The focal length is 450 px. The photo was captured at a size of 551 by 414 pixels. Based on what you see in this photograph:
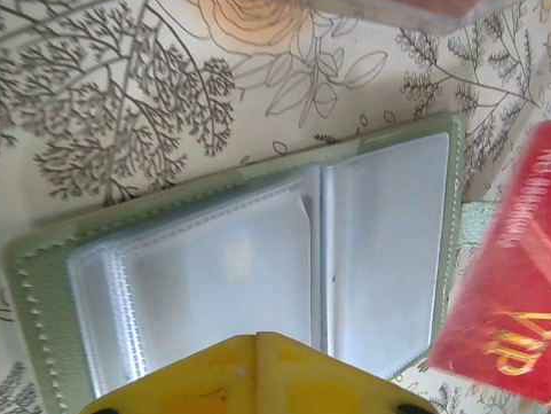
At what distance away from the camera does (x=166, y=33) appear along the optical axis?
0.094 meters

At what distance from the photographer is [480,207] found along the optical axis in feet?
0.644

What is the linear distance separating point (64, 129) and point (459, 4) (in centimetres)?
11.8

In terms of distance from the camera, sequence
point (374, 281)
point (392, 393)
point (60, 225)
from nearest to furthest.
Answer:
1. point (392, 393)
2. point (60, 225)
3. point (374, 281)

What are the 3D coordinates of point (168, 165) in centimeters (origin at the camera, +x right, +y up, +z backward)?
(-2.5, 1.0, -10.3)

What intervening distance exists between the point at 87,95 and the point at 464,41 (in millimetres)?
140

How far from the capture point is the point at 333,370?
2.94 inches

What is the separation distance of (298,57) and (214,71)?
0.027m

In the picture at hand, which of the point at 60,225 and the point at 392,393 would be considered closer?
the point at 392,393

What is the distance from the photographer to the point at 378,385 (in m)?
0.071

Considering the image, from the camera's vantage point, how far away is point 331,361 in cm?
7.8

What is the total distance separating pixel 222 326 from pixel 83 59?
2.76 inches

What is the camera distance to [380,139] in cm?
14.1

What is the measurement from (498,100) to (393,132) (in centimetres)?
8.1

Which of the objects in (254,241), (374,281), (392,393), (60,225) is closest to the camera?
(392,393)

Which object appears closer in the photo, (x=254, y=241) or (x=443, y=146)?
(x=254, y=241)

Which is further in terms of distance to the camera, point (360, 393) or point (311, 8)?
point (311, 8)

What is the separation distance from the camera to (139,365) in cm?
10.2

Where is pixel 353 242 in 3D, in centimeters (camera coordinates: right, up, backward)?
(2.4, -1.1, -14.2)

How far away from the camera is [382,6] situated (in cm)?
12.4

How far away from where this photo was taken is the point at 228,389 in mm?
70

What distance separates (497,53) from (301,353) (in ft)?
0.530

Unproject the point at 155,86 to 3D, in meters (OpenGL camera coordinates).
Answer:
(-0.026, 0.026, -0.096)
